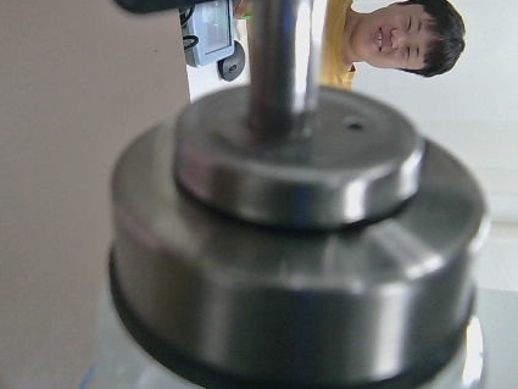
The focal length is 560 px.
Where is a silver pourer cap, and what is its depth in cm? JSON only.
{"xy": [294, 273], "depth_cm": 13.7}
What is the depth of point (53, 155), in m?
0.407
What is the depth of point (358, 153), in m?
0.155
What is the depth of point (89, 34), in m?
0.452
